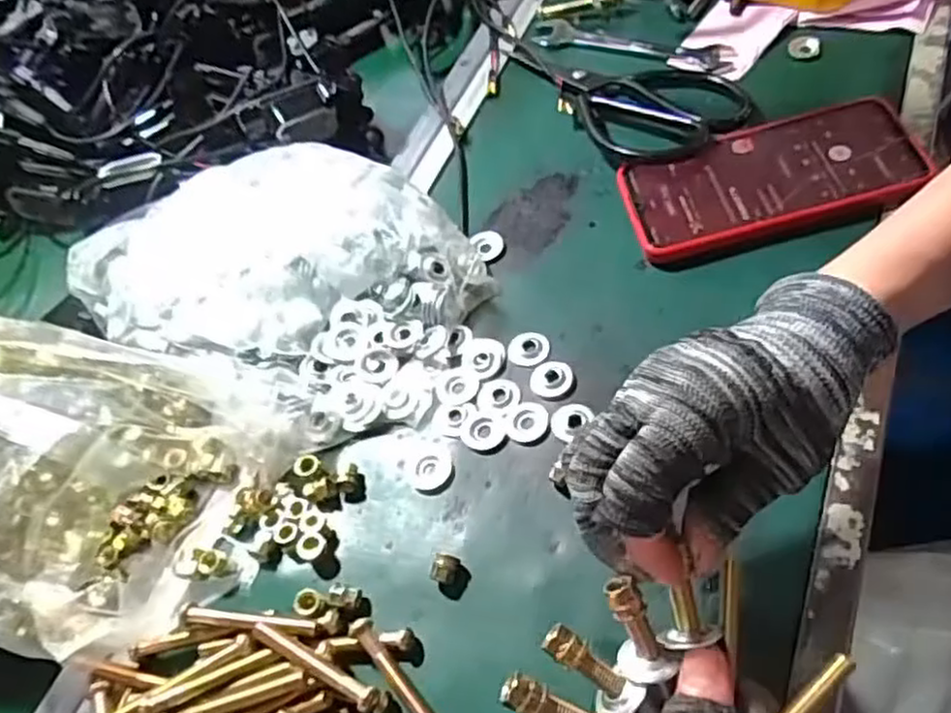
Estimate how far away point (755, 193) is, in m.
0.409
